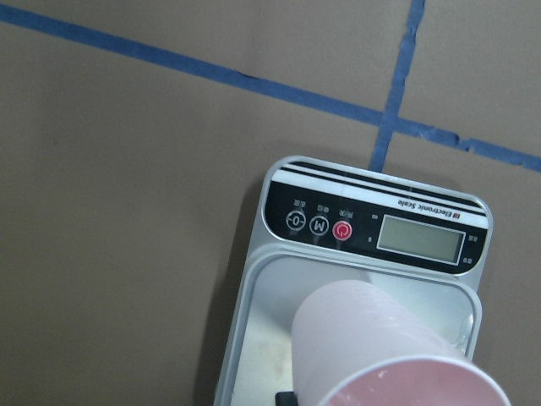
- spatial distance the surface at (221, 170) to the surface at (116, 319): 12 centimeters.
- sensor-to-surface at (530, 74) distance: 26 centimeters.
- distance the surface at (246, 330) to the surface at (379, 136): 15 centimeters.
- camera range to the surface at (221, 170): 25 centimeters.
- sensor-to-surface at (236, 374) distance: 23 centimeters.
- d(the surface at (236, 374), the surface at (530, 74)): 27 centimeters.
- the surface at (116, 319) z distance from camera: 25 centimeters.
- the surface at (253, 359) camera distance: 23 centimeters.
